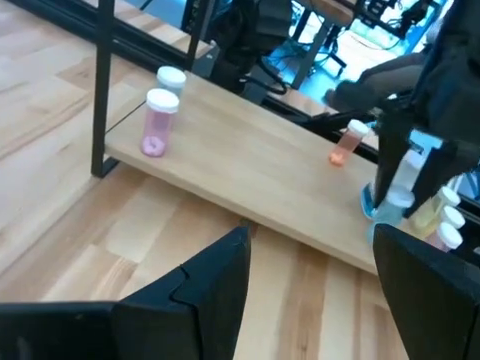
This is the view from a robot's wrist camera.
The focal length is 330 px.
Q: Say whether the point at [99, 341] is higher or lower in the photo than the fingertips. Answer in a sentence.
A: In the photo, the point at [99, 341] appears lower than the fingertips.
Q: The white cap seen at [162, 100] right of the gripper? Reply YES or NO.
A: NO
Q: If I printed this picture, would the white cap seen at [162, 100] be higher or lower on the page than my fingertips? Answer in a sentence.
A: The white cap seen at [162, 100] is higher in the picture.
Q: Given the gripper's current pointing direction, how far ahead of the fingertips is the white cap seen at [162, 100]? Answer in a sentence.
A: The remaining forward travel before the fingers are even with the white cap seen at [162, 100] is 18.6 cm.
